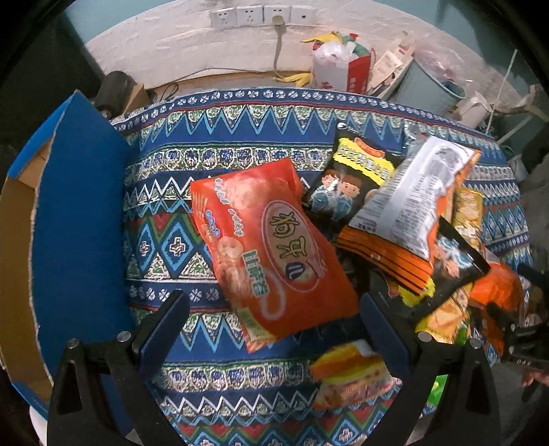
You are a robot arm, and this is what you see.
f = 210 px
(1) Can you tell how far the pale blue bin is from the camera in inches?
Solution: 18.4
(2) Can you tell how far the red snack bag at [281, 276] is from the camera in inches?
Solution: 6.1
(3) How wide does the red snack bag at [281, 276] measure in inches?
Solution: 3.5
